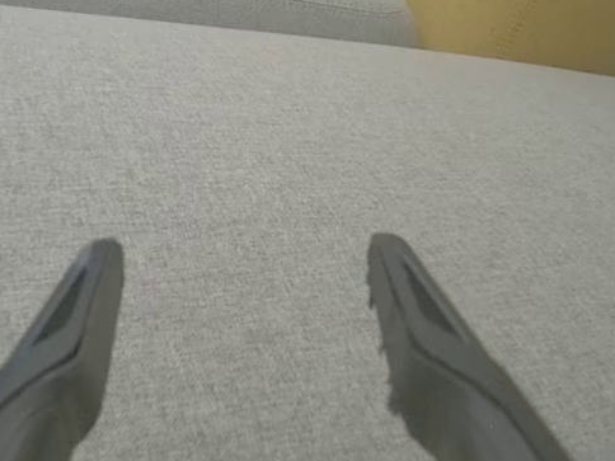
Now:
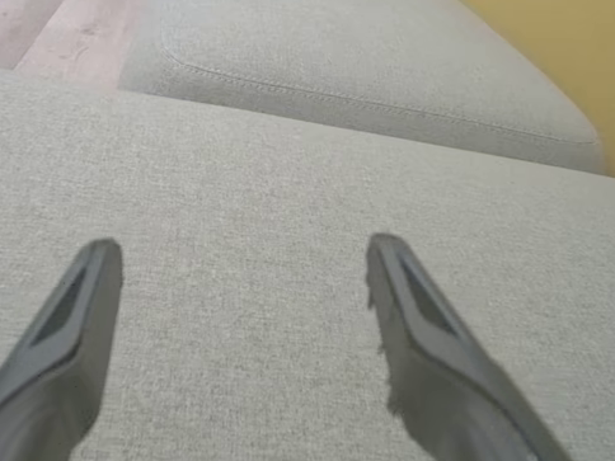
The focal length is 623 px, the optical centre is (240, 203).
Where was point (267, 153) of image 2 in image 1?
out of view
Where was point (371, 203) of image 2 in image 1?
[103, 130]
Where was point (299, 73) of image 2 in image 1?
out of view
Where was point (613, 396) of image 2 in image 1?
hidden
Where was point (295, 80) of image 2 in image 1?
out of view
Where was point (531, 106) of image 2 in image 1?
out of view
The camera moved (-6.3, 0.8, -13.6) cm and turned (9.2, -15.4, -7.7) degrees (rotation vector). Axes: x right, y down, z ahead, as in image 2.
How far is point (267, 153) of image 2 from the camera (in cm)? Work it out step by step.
Same point in image 1: out of view, so can't triangulate
Estimated depth ≈ 40.7 cm
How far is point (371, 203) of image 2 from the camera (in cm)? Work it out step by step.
Same point in image 1: (103, 130)
Lens distortion: small
Corrected for the turn = (103, 130) rotated by (-9.2, 15.4, 7.7) degrees = (277, 225)
Disparity in x = 277 - 371 = -94 px
Pixels from centre = 277 - 240 = 37 px
Depth = (focal length · move right - pixels from centre · move ahead) / disparity = (623 · (-6.3) - 37 · (-13.6)) / (-94) = (-3924.9 - (-503.2)) / (-94) = -3421.7 / (-94) = 36.4 cm
